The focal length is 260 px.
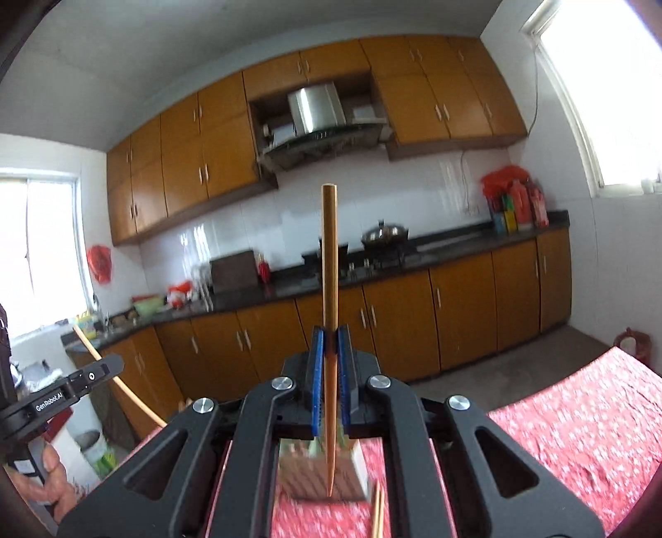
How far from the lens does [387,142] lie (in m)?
1.727

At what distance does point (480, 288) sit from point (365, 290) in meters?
0.699

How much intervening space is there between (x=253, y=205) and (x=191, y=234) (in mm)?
668

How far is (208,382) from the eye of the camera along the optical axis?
5.191ft

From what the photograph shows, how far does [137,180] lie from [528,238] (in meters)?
2.988

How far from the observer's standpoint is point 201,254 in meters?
2.078

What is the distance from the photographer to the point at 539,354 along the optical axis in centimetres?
120.3

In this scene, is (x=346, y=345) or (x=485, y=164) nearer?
(x=346, y=345)

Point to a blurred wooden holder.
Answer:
(322, 472)

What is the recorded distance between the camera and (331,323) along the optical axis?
113mm

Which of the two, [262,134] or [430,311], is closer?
[430,311]

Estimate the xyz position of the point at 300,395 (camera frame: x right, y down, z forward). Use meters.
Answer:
(-0.009, 0.039, 0.072)

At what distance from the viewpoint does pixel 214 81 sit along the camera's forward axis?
58.49 inches

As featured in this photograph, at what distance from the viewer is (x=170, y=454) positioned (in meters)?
0.043

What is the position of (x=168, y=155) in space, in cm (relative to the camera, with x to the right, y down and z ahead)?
(-128.9, -90.1, 158.9)

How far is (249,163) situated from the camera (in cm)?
155.0

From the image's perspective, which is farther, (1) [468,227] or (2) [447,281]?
(1) [468,227]

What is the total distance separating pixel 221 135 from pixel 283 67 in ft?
2.263
